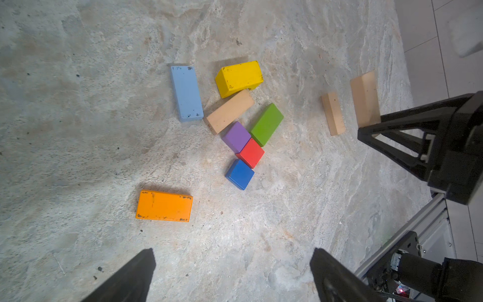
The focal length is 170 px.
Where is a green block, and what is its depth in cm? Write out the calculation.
Position in the image: (267, 124)
Edges: (259, 119), (275, 130)
Size in pixels = √((275 − 259)² + (130 − 119)²) = 19 px
Real size ≈ 3.0 cm
Depth = focal length × real size ÷ size in pixels = 170 × 3.0 ÷ 19 = 26.8 cm
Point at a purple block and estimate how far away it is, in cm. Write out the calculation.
Position in the image: (237, 136)
Edges: (228, 146), (245, 129)
Size in pixels = √((245 − 228)² + (146 − 129)²) = 24 px
Real size ≈ 3.4 cm
Depth = focal length × real size ÷ size in pixels = 170 × 3.4 ÷ 24 = 24.1 cm
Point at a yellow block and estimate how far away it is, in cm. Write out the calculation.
Position in the image: (239, 77)
Edges: (216, 84), (261, 71)
Size in pixels = √((261 − 216)² + (84 − 71)²) = 47 px
Real size ≈ 6.4 cm
Depth = focal length × real size ÷ size in pixels = 170 × 6.4 ÷ 47 = 23.1 cm
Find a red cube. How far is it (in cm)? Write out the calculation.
Position in the image: (250, 154)
Edges: (244, 161), (259, 145)
Size in pixels = √((259 − 244)² + (161 − 145)²) = 22 px
Real size ≈ 3.3 cm
Depth = focal length × real size ÷ size in pixels = 170 × 3.3 ÷ 22 = 25.5 cm
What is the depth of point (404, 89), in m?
0.453
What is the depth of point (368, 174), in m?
0.373
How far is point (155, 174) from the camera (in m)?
0.203
